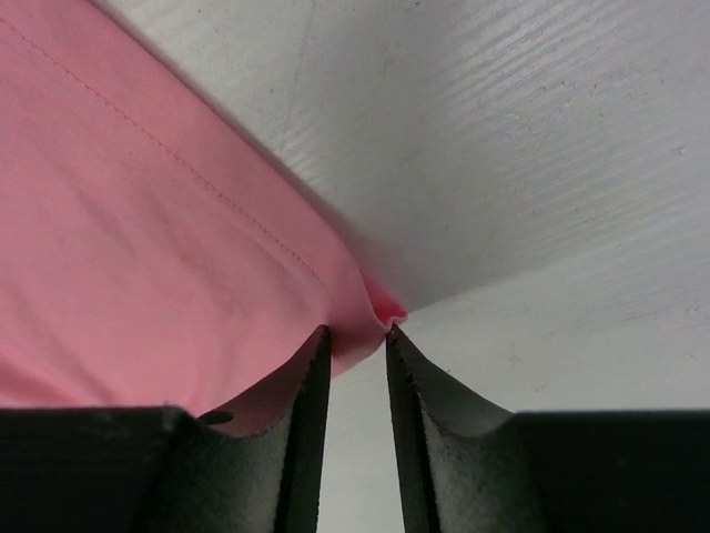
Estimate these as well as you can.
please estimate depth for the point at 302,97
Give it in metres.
0.107 metres.
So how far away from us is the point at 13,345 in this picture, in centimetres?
17.6 centimetres.
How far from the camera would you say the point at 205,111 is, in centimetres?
11.0 centimetres.
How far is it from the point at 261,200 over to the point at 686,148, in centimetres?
11.3 centimetres.
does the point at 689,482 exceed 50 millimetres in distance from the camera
No.
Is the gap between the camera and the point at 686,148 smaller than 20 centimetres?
Yes.
